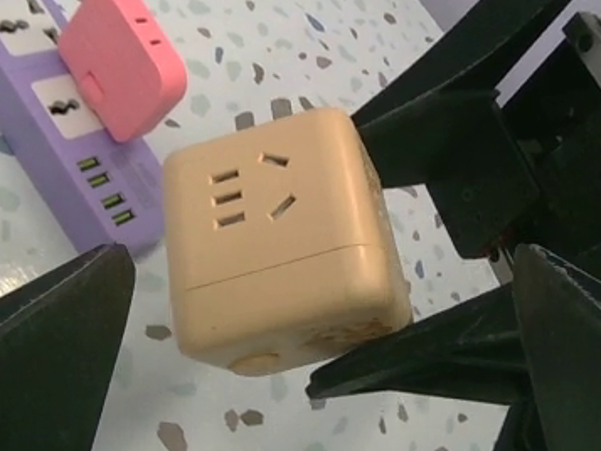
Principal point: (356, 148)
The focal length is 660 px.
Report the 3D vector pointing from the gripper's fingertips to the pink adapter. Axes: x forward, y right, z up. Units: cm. (16.0, -9.8, 5.9)
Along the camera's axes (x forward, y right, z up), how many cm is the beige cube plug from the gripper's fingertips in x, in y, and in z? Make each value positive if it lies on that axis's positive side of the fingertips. (1.1, -0.9, -0.7)
